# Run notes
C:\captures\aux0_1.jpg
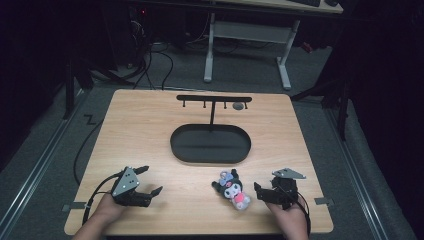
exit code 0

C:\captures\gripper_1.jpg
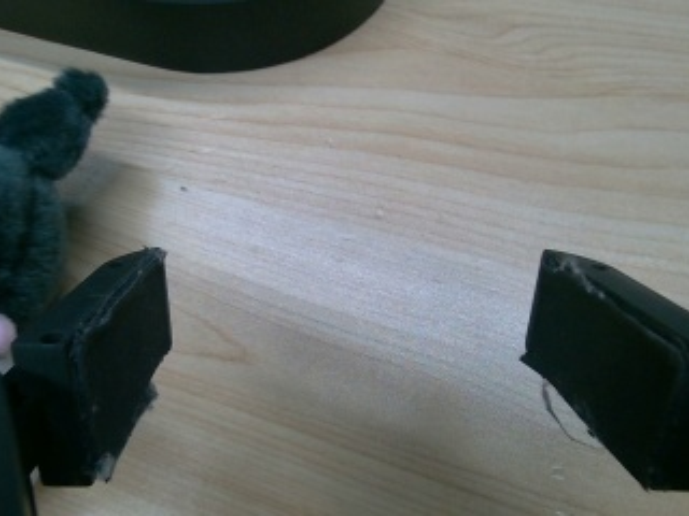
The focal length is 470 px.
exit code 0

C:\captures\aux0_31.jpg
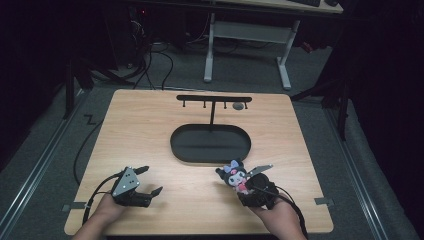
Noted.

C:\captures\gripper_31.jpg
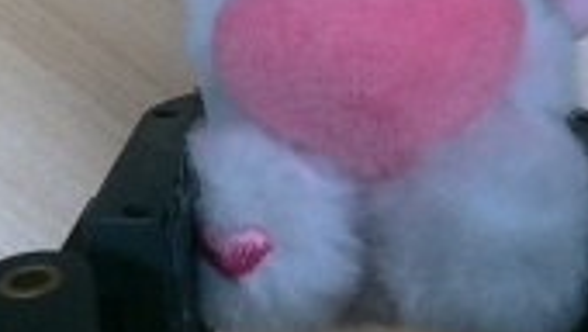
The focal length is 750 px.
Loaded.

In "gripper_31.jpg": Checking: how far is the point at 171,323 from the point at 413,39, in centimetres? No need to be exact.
~4 centimetres.
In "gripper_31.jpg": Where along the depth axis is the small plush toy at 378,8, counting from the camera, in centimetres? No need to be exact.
~6 centimetres.
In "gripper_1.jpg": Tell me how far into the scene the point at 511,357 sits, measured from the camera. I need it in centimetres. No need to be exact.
~13 centimetres.
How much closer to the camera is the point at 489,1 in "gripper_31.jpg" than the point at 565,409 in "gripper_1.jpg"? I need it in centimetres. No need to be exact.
7 centimetres.
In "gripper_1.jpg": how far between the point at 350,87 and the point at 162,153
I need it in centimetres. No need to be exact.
~7 centimetres.
